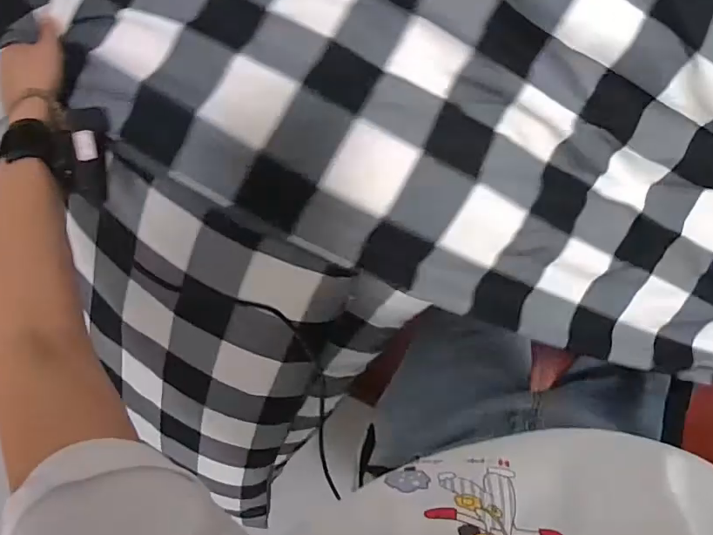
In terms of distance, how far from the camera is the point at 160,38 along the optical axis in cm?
38.9

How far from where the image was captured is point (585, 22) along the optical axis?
37.0 cm

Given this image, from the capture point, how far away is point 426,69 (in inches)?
17.03

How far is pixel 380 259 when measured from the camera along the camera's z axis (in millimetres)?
465

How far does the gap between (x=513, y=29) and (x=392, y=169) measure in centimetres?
15.5

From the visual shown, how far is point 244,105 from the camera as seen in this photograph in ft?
1.332

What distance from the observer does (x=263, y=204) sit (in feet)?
1.430

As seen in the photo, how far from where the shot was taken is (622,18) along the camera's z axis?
1.183 feet

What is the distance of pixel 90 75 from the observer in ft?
1.269

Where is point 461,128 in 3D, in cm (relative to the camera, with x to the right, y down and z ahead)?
(8.9, -12.0, 44.4)

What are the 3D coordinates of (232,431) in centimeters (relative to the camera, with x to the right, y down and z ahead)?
(-15.7, 19.5, 61.2)

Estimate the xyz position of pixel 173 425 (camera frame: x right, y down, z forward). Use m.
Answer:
(-0.245, 0.204, 0.641)

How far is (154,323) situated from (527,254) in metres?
0.390

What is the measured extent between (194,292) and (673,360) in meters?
0.529

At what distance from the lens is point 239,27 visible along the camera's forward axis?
1.348ft
